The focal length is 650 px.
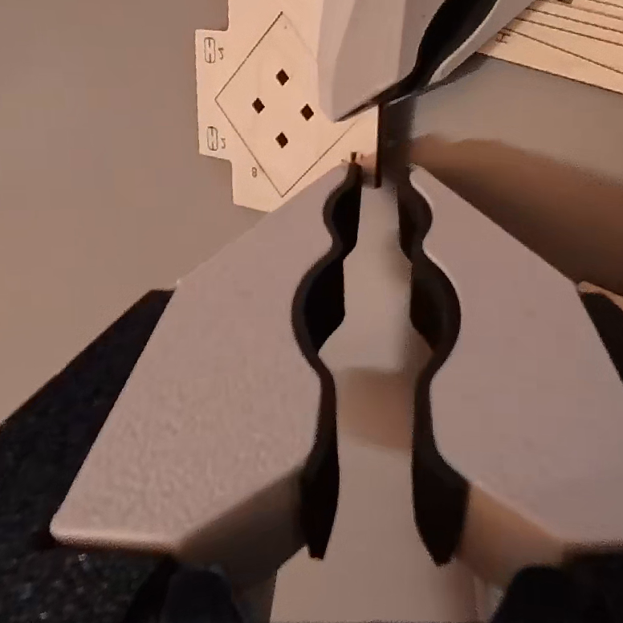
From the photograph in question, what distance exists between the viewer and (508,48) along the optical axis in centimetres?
13.7

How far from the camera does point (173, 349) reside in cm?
9.0

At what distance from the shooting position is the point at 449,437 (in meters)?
0.075

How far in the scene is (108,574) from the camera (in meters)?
0.067
